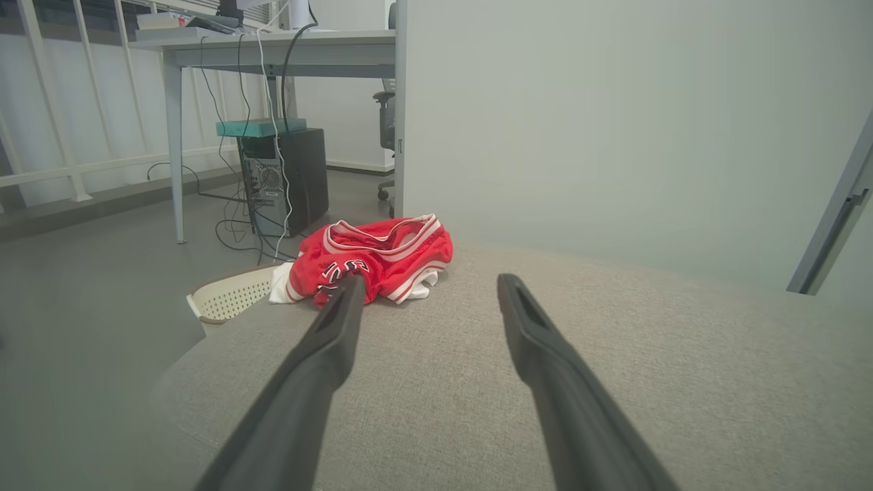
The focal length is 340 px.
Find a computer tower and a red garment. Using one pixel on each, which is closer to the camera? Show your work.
Computer tower: pixel (271, 189), depth ≈ 141.4 cm
Red garment: pixel (392, 251), depth ≈ 40.9 cm
Comparison: 40.9 < 141.4
Closer to the camera: red garment
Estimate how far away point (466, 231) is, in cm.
93.1
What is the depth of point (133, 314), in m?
1.028
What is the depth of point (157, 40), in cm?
103.8
